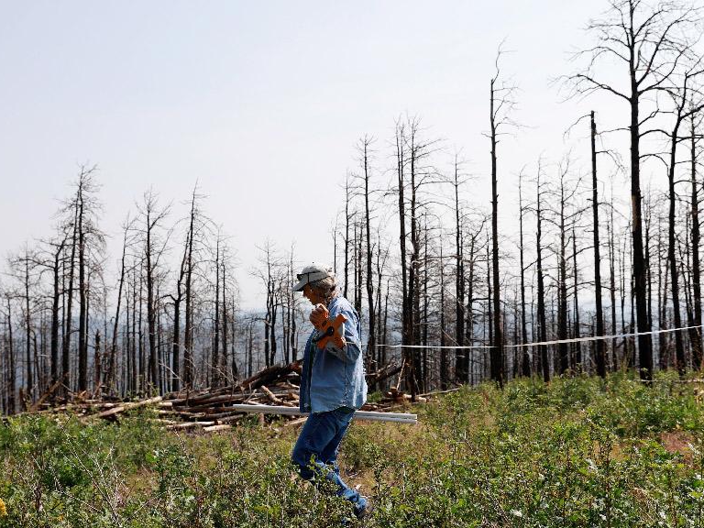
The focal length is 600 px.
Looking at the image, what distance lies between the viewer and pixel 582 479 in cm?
396

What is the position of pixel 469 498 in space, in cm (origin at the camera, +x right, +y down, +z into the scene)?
(78, 155, 396)

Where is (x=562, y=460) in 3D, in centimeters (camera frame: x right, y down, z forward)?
(161, 151, 458)

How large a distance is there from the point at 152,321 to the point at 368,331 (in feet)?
28.8

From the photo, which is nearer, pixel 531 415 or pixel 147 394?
pixel 531 415

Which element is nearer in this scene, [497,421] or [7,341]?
[497,421]

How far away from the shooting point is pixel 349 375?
4145mm

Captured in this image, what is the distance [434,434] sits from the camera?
7874 mm

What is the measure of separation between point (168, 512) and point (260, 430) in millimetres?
5470

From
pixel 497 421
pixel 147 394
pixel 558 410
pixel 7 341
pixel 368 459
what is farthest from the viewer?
pixel 7 341

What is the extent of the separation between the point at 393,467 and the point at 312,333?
2603mm

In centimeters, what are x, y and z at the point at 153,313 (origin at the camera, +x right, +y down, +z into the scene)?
(-796, 198, 2411)

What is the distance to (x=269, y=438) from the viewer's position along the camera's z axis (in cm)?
904

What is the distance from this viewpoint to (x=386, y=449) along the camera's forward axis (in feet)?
24.0

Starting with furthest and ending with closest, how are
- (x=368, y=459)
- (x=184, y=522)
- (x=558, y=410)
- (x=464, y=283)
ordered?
(x=464, y=283) → (x=558, y=410) → (x=368, y=459) → (x=184, y=522)

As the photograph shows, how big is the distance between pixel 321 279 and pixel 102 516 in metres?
2.04

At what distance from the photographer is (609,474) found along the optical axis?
398 cm

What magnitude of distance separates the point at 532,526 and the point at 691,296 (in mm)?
28891

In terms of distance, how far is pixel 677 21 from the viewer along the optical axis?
11.3 m

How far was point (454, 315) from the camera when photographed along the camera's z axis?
3820 centimetres

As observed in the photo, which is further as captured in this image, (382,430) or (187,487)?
(382,430)

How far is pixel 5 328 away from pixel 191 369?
35772 millimetres

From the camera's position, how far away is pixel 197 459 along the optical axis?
633cm
